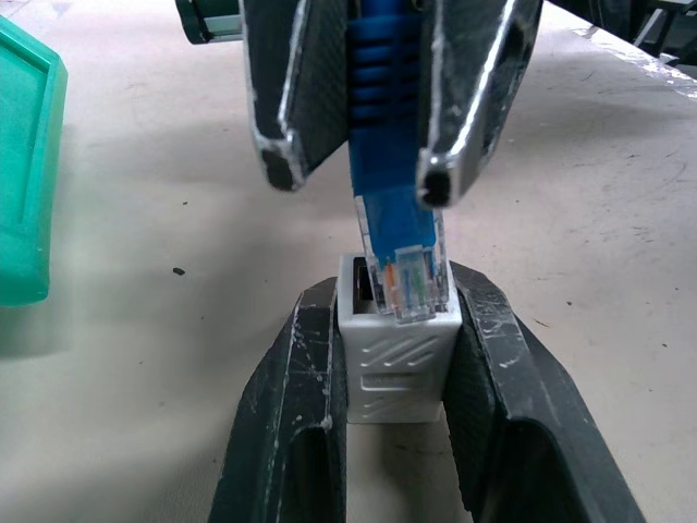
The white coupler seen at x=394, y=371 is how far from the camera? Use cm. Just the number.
7.7
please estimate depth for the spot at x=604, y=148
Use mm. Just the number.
166
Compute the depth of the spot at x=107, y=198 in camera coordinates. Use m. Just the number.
0.155
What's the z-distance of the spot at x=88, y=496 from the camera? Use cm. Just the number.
8.2
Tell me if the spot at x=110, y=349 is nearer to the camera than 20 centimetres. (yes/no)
Yes
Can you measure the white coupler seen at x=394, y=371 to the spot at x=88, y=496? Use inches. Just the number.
2.5
